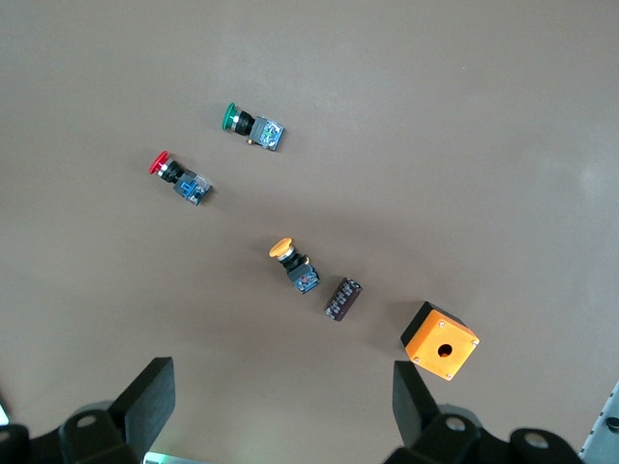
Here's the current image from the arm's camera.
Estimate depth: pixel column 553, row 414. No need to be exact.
64 centimeters
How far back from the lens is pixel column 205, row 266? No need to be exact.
56 centimeters
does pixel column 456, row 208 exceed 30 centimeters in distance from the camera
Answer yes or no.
Yes
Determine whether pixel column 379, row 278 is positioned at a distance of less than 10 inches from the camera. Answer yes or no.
No
